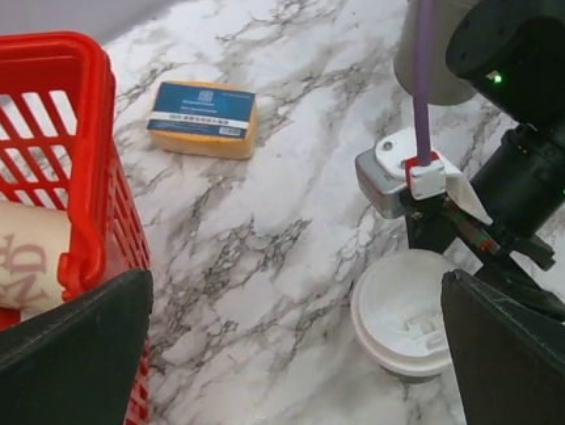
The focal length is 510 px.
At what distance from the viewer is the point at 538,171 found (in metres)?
0.309

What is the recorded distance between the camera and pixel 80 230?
0.796 ft

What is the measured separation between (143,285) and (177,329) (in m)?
0.334

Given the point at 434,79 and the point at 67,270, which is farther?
the point at 434,79

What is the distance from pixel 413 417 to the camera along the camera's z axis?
0.426m

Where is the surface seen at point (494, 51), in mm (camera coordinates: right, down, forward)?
(113, -85, 265)

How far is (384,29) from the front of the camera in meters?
0.623

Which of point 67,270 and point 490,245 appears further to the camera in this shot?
point 490,245

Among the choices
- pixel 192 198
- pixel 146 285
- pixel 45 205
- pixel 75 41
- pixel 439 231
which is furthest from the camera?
pixel 192 198

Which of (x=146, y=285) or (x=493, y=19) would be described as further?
(x=493, y=19)

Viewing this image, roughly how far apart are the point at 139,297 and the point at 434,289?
0.254 metres

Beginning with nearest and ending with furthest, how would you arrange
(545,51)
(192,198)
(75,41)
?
(545,51)
(75,41)
(192,198)

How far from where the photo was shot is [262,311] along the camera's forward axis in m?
0.470

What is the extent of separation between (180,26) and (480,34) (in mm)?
436

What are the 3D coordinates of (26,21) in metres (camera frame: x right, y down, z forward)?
(-0.261, -0.195, 0.541)

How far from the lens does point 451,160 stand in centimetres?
53.8

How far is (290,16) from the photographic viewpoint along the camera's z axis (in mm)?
635

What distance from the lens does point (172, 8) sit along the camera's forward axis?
64.4 cm

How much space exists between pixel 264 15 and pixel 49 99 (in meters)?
0.377

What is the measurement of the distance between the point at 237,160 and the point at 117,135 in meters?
0.133

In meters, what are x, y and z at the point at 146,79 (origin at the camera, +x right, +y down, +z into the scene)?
(-0.154, -0.151, 0.595)

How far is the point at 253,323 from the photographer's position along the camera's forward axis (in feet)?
1.529

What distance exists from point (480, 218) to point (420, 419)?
0.205m
